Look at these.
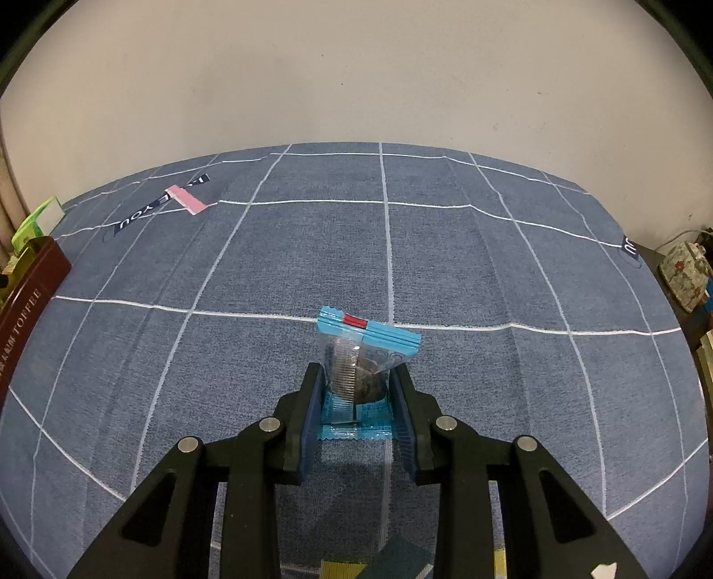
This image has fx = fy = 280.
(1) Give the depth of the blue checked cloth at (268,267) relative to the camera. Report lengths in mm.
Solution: 177
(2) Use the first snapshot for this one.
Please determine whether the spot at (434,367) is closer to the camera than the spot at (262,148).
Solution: yes
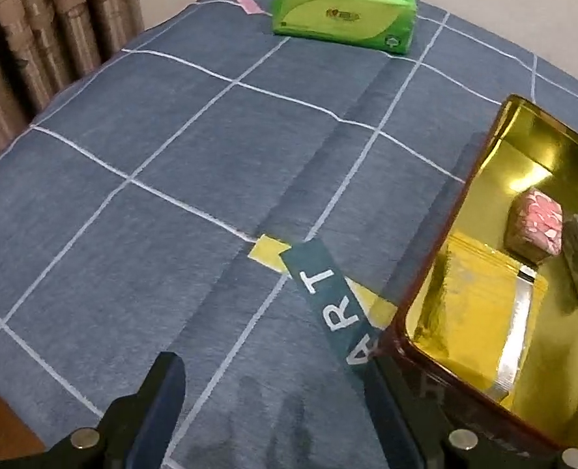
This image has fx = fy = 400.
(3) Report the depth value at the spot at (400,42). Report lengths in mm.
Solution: 344
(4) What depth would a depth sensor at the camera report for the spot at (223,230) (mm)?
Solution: 232
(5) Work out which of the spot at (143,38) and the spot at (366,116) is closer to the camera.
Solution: spot at (366,116)
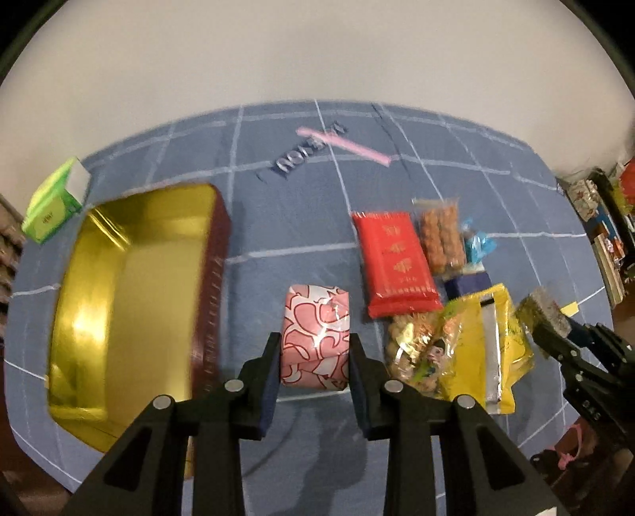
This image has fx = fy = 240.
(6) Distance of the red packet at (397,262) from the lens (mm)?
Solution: 196
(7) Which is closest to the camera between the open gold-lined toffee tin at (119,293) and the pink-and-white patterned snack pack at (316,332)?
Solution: pink-and-white patterned snack pack
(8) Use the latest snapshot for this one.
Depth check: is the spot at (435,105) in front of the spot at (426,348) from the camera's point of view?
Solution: no
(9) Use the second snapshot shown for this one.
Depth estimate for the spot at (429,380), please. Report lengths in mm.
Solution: 154
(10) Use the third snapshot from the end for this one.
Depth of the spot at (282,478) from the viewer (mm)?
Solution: 63
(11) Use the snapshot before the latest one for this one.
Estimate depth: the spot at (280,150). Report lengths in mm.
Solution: 271
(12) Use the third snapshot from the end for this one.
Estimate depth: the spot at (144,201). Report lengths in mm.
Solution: 265
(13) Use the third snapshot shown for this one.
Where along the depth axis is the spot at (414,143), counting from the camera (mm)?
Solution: 305
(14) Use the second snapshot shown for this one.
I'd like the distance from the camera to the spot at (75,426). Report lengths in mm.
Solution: 163
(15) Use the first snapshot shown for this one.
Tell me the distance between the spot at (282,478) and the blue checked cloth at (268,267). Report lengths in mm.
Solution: 141
